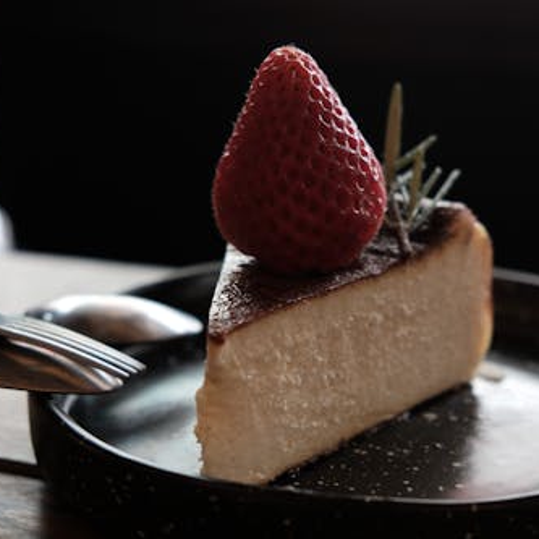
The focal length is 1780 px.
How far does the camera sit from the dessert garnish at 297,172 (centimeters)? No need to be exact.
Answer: 36 centimeters
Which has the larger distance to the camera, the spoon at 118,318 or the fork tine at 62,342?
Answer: the spoon
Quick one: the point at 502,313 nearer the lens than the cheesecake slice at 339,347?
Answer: no
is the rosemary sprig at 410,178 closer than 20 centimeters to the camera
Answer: no
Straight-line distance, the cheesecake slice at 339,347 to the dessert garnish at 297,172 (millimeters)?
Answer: 42 millimeters
